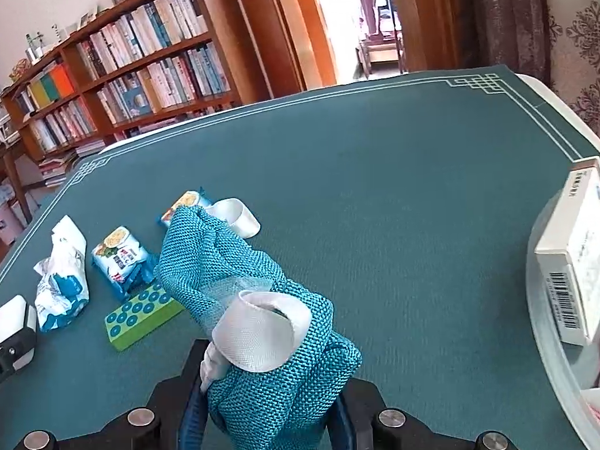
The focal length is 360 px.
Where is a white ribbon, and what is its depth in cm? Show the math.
Pixel: (258, 333)
Opposite edges: (217, 323), (281, 365)
Apparent span = sqrt((281 - 217)**2 + (365 - 323)**2) = 77 px
Physical span ~ 1.9 cm
Depth = focal length * physical span / apparent span = 360 * 1.9 / 77 = 8.9 cm
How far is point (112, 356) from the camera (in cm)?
24.5
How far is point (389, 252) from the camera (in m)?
0.233
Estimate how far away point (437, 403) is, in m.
0.152
